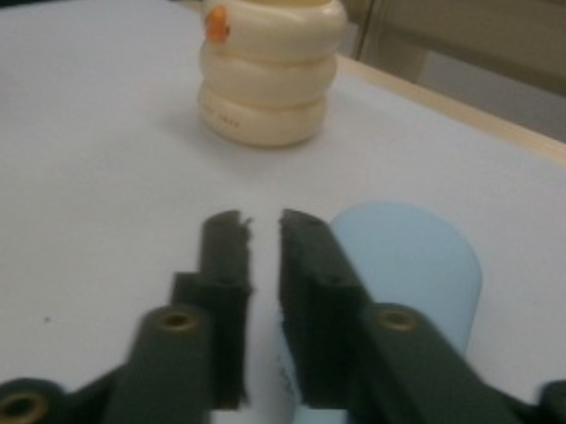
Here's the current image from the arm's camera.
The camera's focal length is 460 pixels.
If I'm looking through this camera, how far away is the spot at pixel [224, 422]?
(1) 105 millimetres
(2) 177 millimetres
(3) 506 millimetres
(4) 300 millimetres
2
Please tell me the depth of the spot at pixel [1, 147] as seen from the camera.
(1) 180 millimetres
(2) 299 millimetres
2
Tell me the distance between the camera and the spot at pixel [431, 197].
(1) 731 millimetres
(2) 3538 millimetres
(3) 332 millimetres
(4) 1608 millimetres
3
